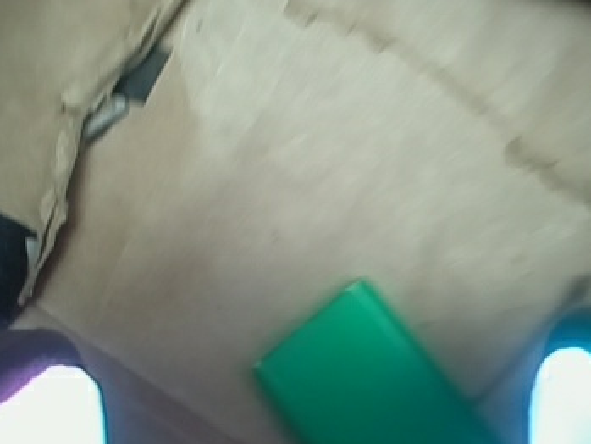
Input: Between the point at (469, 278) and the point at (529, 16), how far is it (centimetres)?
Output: Roughly 6 centimetres in a straight line.
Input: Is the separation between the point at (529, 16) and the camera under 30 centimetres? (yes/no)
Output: Yes.
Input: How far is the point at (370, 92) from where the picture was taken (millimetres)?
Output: It's 123 millimetres away.
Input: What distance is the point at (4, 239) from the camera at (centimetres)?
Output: The point at (4, 239) sits about 12 centimetres away.
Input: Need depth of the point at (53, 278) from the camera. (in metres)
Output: Its depth is about 0.12 metres.
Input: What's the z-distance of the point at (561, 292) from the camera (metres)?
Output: Approximately 0.12 metres.
